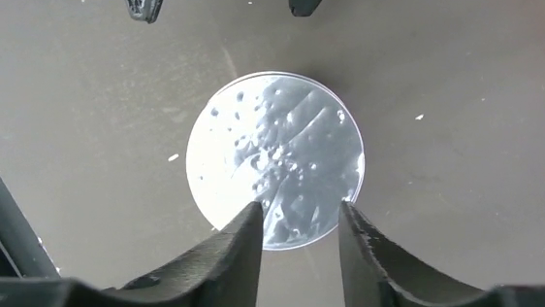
how far in front of the tool tip is the dimpled round silver metal lid, along the approach
Give it in mm.
Answer:
approx. 40 mm
How far laterally do the gripper fingers have to travel to be aligned with the dimpled round silver metal lid, in mm?
Answer:
12 mm to the left
